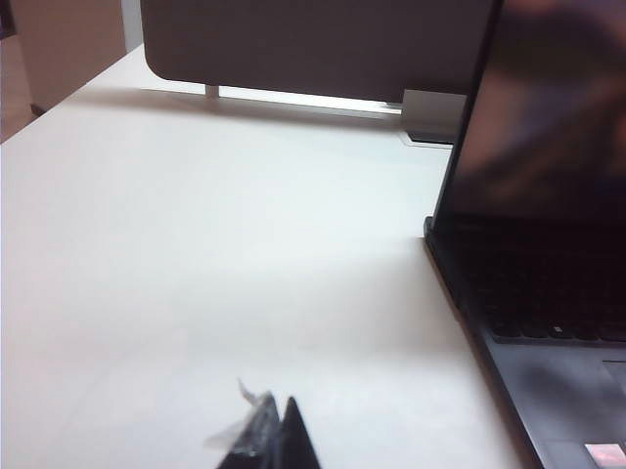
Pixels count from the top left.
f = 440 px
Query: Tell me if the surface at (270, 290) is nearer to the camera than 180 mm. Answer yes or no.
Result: No.
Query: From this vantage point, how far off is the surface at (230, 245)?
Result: 391 mm.
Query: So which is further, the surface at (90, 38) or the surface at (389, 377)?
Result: The surface at (90, 38).
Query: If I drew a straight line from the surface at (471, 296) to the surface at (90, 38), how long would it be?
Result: 2053 mm.
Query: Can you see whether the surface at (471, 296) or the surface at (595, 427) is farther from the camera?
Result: The surface at (471, 296).
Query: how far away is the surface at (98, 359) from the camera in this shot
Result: 274 mm.
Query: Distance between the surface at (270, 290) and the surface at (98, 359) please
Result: 125 mm.
